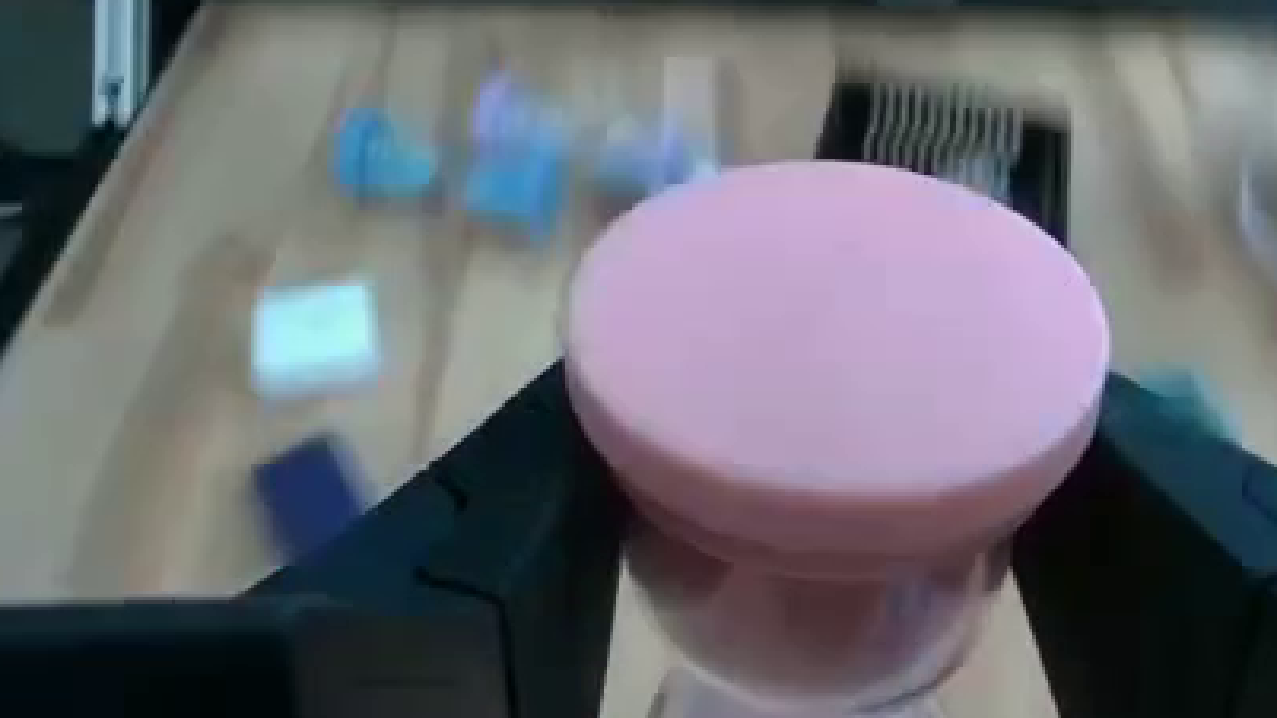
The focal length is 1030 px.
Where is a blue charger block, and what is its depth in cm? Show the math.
Location: (385, 160)
Endpoints: (331, 154), (433, 154)
Size in the image = 433 - 331 = 102 px
Real size ~ 4.7 cm
Distance from the camera = focal length * real size / size in the image = 1030 * 4.7 / 102 = 47.5 cm
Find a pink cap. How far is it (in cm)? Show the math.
Location: (837, 331)
Endpoints: (570, 368), (1103, 368)
Size in the image = 1103 - 570 = 533 px
Real size ~ 3.9 cm
Distance from the camera = focal length * real size / size in the image = 1030 * 3.9 / 533 = 7.5 cm
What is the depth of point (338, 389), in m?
0.427
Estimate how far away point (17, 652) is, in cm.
3.4
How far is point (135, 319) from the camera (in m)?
0.447
